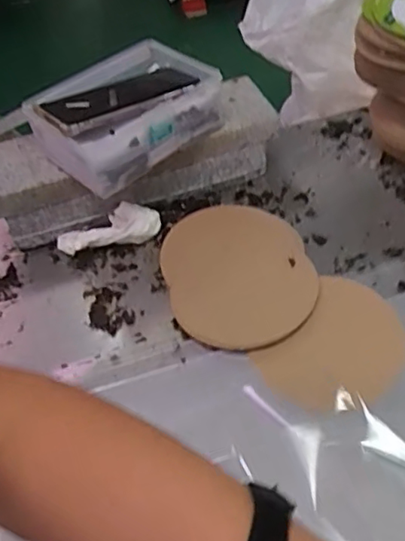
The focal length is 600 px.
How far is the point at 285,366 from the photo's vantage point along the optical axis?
54.2 centimetres

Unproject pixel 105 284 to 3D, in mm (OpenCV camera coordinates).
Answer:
(-101, 14, 633)

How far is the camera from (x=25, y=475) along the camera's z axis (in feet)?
0.931

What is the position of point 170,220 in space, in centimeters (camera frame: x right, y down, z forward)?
(-3.7, -5.8, 68.9)

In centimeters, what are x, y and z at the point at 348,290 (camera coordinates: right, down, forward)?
(13.9, 1.9, 56.6)

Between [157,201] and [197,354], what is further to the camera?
[157,201]

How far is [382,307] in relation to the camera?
54.0 centimetres

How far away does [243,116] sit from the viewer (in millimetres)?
685

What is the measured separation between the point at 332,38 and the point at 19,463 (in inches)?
47.13

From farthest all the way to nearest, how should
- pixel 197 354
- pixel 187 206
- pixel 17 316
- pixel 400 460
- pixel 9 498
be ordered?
1. pixel 187 206
2. pixel 17 316
3. pixel 197 354
4. pixel 400 460
5. pixel 9 498

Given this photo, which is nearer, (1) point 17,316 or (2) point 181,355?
(2) point 181,355

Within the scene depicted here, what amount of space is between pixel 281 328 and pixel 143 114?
254 millimetres

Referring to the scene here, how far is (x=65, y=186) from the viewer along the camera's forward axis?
644 millimetres

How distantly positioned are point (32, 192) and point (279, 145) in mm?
325

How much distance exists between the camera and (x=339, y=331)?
0.544 meters

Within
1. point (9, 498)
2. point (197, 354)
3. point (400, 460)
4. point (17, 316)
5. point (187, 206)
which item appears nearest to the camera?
point (9, 498)

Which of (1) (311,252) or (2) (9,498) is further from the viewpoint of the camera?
(1) (311,252)

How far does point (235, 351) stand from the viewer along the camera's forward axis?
0.553 metres

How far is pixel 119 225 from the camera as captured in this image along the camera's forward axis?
64.8 centimetres

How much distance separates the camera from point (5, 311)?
0.632m

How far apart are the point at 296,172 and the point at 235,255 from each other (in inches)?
6.58

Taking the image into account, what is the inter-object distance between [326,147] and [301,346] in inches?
12.48

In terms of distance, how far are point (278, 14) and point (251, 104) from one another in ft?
2.933
